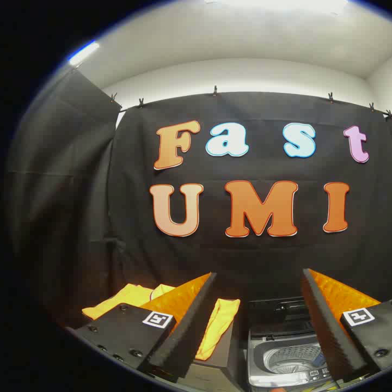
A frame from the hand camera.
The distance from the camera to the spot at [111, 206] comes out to 1.050 meters.
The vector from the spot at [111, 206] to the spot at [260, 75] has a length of 1.565 meters.
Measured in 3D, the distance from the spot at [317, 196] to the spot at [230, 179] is 0.495 meters.
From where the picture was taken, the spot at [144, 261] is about 1.036 meters away.
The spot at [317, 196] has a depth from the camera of 0.784 meters.
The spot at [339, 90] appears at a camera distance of 0.867 meters.
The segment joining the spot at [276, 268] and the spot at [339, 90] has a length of 1.753 meters.
